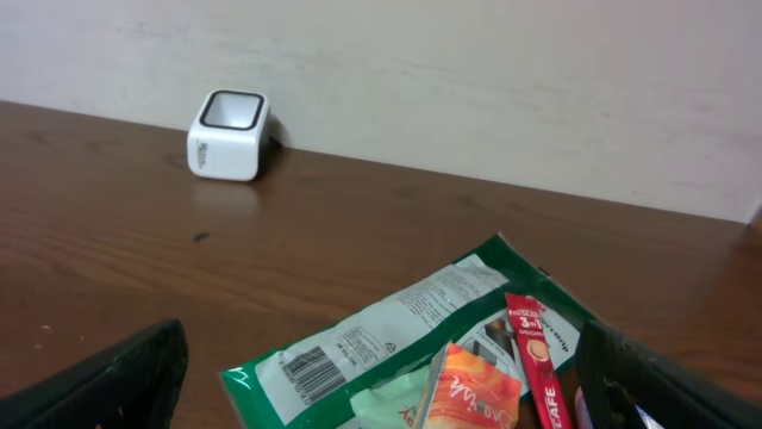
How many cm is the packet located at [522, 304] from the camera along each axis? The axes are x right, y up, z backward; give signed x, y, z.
(11.8, -7.5, -31.4)

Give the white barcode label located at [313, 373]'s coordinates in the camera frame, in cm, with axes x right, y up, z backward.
(-4.3, -10.8, -25.9)

